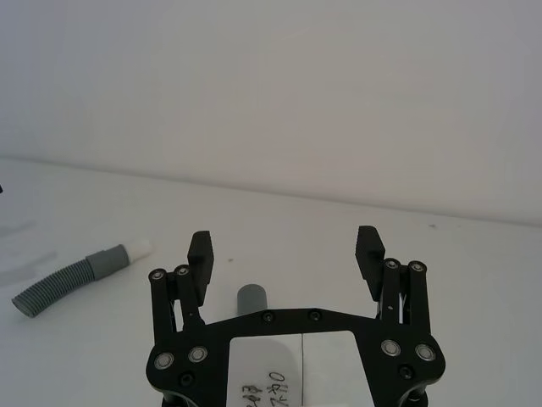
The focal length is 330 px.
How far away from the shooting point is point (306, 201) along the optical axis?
1.542 feet

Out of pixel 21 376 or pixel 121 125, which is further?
pixel 121 125

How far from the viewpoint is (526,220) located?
451 mm

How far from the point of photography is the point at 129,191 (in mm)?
472

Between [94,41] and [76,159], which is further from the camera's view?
[76,159]

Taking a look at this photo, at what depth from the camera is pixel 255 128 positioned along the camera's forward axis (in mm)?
448

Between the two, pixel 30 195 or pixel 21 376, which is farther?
pixel 30 195

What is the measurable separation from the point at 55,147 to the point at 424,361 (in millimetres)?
596

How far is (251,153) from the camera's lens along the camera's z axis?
0.47 meters

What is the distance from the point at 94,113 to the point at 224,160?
0.20m

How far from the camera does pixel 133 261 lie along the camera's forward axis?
357 millimetres

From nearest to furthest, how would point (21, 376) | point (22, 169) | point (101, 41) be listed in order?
1. point (21, 376)
2. point (101, 41)
3. point (22, 169)

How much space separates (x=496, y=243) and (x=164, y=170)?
46.9 cm

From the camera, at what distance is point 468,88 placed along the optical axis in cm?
37.5

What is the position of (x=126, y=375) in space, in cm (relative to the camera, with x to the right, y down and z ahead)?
(-11.4, 13.4, 25.7)

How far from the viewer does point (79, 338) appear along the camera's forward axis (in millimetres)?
280

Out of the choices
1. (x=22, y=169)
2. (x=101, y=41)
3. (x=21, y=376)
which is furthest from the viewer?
(x=22, y=169)

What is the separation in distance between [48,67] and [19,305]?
1.099 feet

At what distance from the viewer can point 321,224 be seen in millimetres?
426

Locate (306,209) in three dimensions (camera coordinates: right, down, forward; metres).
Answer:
(0.045, 0.009, 0.452)

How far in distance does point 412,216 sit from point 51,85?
537mm

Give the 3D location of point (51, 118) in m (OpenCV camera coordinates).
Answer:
(-0.335, -0.129, 0.499)

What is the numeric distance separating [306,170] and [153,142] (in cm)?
22.9
